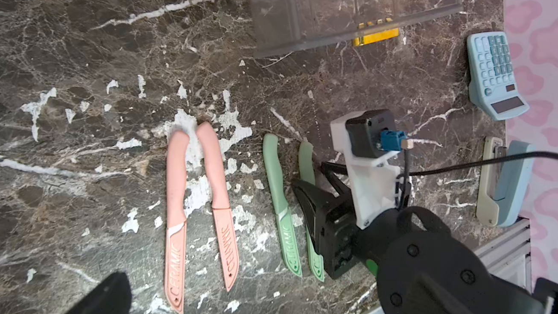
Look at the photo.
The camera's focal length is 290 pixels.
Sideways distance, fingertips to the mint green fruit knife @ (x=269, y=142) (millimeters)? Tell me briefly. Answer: Close to 3 mm to the right.
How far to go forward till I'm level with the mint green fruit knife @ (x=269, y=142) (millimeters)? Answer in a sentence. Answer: The mint green fruit knife @ (x=269, y=142) is 217 mm ahead.
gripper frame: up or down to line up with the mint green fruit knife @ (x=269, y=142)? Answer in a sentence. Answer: To aim directly at the mint green fruit knife @ (x=269, y=142), the end effector must shift, in its own frame, down.
